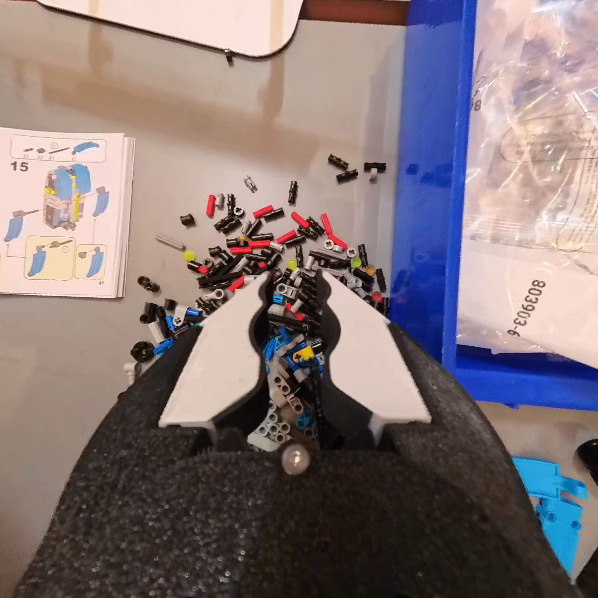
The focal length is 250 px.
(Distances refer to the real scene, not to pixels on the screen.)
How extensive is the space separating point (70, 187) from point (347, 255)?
221mm

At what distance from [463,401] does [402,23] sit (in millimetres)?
279

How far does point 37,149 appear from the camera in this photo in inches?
7.69

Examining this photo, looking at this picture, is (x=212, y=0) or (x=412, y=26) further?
(x=212, y=0)

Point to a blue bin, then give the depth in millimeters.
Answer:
[430, 194], 112 millimeters

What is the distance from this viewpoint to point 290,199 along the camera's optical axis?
0.19 metres

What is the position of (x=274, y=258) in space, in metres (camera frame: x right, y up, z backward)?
(-0.018, 0.030, -0.184)

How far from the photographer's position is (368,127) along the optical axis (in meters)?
0.19

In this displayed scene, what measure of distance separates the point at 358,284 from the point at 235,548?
6.26 inches

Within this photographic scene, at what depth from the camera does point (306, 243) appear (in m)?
0.19

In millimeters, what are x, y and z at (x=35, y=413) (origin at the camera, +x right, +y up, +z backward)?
(-200, -87, -190)

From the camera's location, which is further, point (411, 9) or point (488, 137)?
point (411, 9)

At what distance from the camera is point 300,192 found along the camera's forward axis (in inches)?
7.63

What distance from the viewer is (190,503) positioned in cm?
4.5

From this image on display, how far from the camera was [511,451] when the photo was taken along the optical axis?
0.589 feet

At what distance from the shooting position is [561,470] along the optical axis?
0.583 ft

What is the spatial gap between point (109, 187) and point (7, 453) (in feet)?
0.71

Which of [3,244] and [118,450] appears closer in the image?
[118,450]
